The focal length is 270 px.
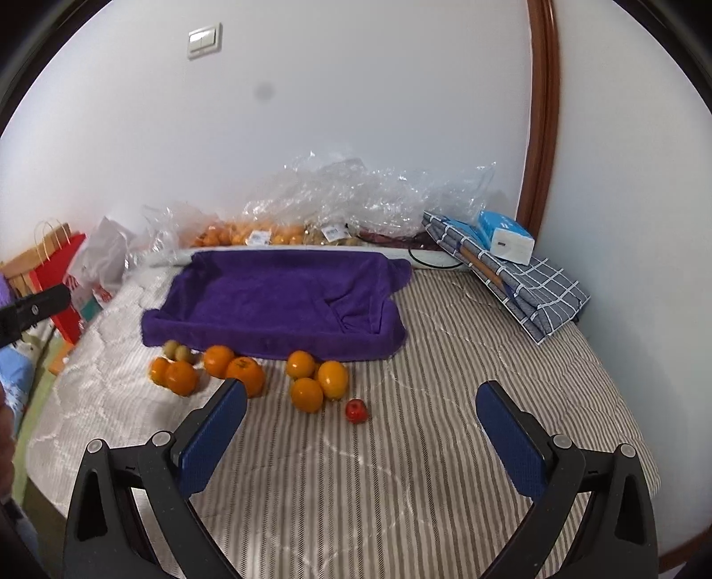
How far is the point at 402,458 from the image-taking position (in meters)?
0.222

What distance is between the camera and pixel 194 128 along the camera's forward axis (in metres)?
0.453

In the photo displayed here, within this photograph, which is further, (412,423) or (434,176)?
(434,176)

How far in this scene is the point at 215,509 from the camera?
0.164 metres

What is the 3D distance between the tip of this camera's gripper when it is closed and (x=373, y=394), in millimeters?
164

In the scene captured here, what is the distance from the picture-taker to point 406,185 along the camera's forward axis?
1.711ft

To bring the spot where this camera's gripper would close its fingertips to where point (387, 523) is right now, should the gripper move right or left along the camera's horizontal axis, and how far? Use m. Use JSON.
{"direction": "right", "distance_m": 0.021}

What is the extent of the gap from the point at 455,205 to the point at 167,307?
586 millimetres

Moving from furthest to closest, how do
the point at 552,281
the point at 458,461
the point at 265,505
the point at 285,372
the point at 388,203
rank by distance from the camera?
the point at 388,203
the point at 552,281
the point at 285,372
the point at 458,461
the point at 265,505

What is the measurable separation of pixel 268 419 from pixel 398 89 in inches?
24.93

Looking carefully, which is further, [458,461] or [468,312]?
[468,312]

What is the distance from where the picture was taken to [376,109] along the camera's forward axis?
1.573 ft

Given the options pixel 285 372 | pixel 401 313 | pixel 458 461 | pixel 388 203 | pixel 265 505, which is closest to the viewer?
pixel 265 505

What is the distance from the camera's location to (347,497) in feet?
0.626

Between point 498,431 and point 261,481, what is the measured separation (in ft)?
0.686

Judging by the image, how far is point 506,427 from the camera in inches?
3.14

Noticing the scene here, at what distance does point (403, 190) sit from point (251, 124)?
0.371 metres

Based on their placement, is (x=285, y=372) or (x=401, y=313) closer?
(x=285, y=372)

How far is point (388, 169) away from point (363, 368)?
1.486 ft

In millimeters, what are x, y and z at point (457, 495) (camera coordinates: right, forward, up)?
(85, 188, -170)

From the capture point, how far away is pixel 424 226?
19.71 inches

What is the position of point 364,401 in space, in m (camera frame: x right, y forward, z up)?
(0.003, 0.274, -0.103)

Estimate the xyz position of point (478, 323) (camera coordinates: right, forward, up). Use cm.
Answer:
(17.1, 37.6, -3.0)

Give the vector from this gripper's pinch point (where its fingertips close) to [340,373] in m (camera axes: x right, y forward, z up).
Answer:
(-0.022, 0.143, -0.035)

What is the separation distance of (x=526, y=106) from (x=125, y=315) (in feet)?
3.215

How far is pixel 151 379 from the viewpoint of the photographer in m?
0.255

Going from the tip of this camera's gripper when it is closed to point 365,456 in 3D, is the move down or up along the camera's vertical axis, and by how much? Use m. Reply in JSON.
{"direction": "down", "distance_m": 0.103}
